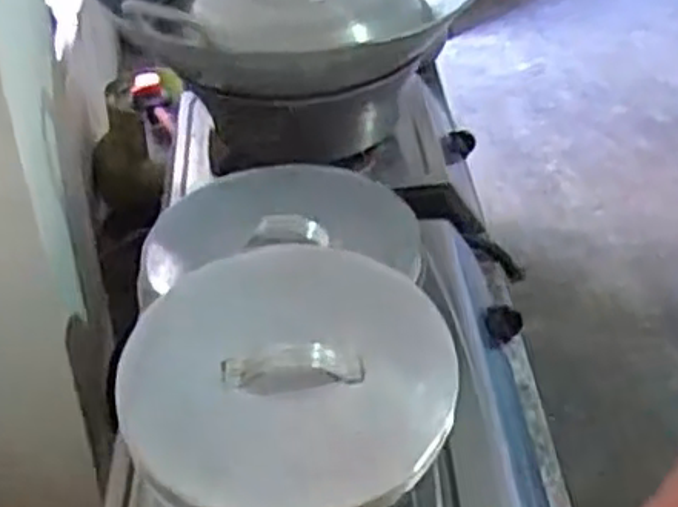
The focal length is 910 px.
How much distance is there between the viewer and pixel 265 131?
3.485ft

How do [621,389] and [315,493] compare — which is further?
[621,389]

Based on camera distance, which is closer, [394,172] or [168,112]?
[394,172]

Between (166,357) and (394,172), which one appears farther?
(394,172)

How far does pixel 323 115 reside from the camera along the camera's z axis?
103.5 cm

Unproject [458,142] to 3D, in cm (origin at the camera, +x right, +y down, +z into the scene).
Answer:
(15.7, -14.6, 118.2)

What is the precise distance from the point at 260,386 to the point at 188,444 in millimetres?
69

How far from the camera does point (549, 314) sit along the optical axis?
1.639 meters

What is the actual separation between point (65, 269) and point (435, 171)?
1.501ft

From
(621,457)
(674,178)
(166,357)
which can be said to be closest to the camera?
(166,357)

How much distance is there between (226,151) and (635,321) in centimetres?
90.9

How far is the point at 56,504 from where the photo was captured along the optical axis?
105.7cm

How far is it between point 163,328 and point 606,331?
109.6 cm

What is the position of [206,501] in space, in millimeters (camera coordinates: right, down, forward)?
(-89, 168, 622)

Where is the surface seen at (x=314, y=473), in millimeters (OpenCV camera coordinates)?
(-17, 153, 636)

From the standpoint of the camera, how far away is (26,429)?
1.008m

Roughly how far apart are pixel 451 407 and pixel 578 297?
1049 mm

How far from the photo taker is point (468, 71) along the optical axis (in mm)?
2371

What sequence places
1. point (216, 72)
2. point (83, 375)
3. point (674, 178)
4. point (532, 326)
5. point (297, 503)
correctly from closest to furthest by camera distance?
1. point (297, 503)
2. point (216, 72)
3. point (83, 375)
4. point (532, 326)
5. point (674, 178)

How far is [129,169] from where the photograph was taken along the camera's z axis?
1691 millimetres

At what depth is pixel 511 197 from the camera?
6.216ft

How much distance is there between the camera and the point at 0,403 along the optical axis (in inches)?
38.60

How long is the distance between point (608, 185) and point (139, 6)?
1.355m
